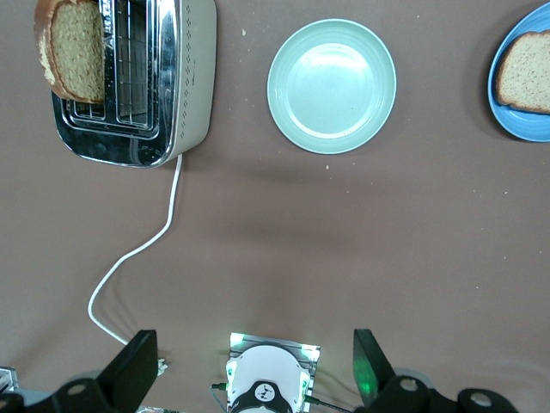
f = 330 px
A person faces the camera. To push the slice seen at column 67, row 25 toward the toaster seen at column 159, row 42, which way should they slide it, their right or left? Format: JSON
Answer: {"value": "left"}
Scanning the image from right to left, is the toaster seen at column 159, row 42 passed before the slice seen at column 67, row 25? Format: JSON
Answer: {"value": "yes"}
